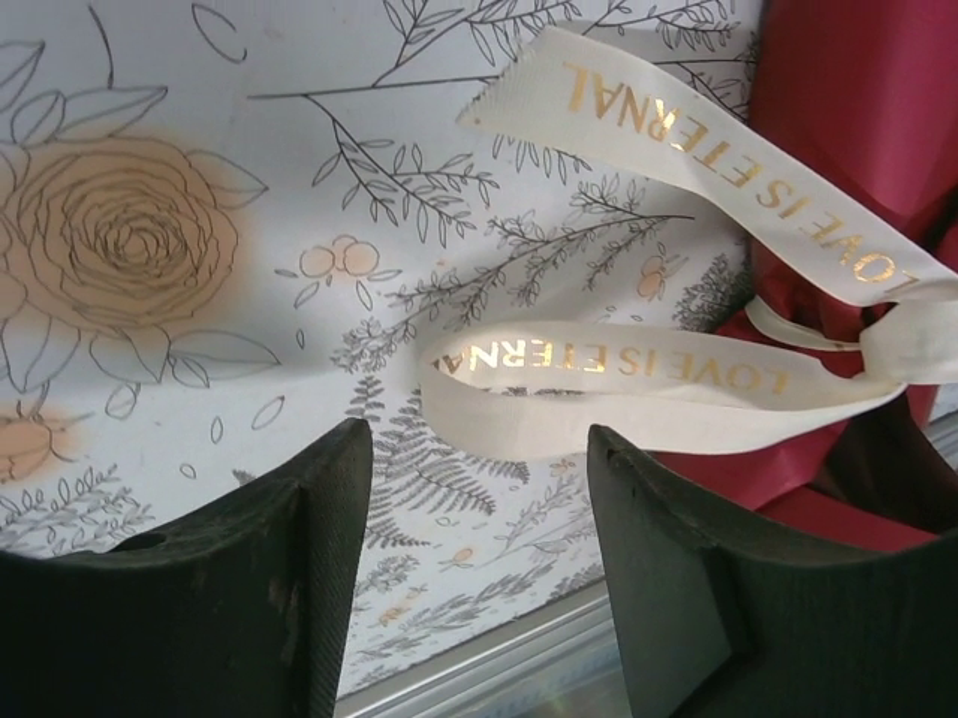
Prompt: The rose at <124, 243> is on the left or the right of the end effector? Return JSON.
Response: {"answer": "left"}

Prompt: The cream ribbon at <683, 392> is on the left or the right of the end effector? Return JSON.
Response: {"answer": "right"}

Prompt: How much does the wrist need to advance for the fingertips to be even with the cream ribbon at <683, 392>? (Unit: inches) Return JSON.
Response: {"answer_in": 1.0}

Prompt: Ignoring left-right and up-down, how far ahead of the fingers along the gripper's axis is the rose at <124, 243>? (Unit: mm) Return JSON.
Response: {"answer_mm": 8}

